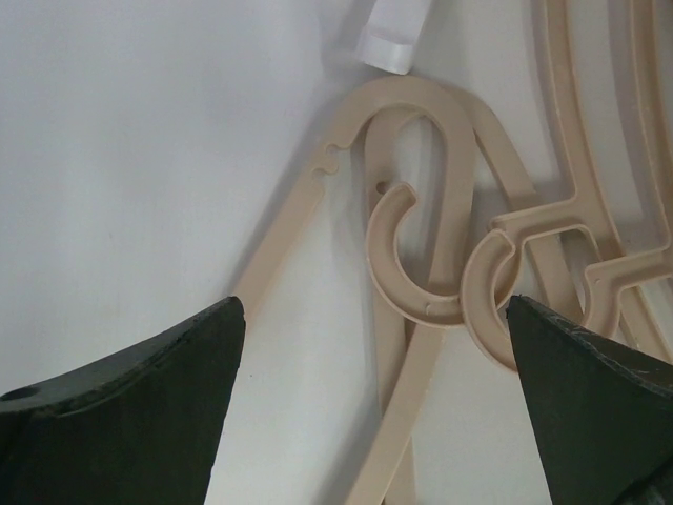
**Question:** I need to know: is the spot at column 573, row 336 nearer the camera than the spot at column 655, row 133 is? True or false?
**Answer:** True

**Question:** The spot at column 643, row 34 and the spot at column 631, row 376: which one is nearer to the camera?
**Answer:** The spot at column 631, row 376

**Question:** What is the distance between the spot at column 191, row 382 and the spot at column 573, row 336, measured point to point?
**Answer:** 90 millimetres

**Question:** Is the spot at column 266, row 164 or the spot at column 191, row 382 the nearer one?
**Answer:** The spot at column 191, row 382

